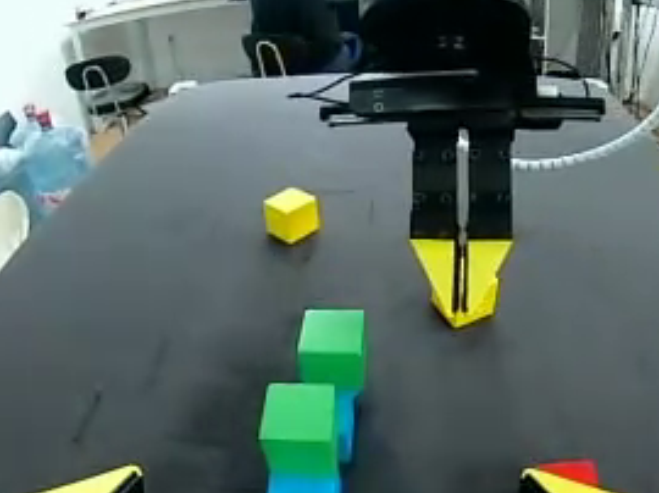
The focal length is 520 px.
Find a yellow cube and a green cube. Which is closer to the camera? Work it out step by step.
Yellow cube: at (291, 211), depth ≈ 39.4 cm
Green cube: at (296, 435), depth ≈ 20.6 cm
Compare the depths: 20.6 < 39.4
Closer: green cube
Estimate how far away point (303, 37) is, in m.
1.815
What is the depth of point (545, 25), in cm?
230.2
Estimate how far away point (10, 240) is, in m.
1.173
